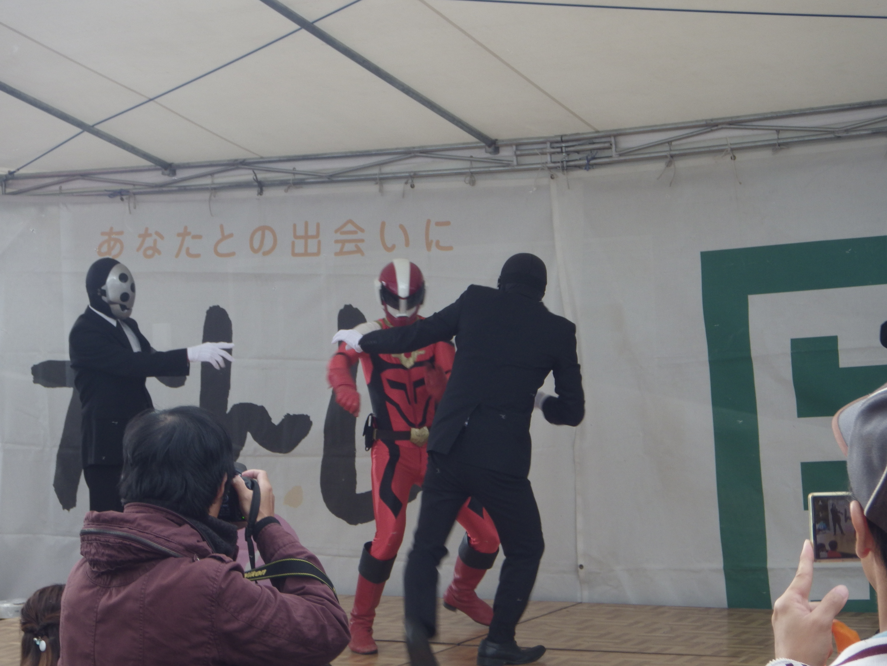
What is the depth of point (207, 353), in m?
8.52
